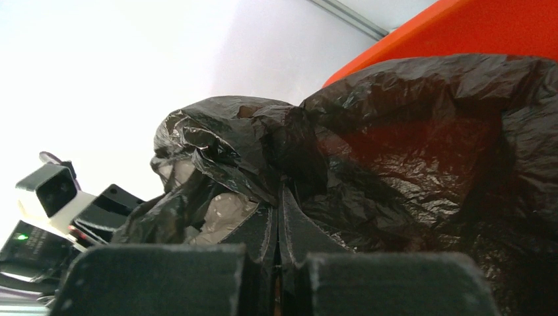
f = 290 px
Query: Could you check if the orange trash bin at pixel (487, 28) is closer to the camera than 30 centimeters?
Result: Yep.
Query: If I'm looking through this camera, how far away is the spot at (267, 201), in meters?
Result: Somewhere near 0.117 meters.
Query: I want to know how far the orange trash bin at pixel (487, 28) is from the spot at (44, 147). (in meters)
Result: Just about 0.846 meters.
